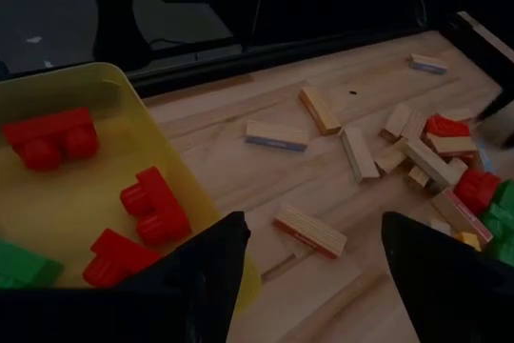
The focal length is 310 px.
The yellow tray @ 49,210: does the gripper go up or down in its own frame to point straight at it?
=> Move the gripper down.
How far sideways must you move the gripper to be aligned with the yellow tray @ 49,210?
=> 8.5 in left or so.
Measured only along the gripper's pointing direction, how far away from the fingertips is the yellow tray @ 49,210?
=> 5.5 in forward.
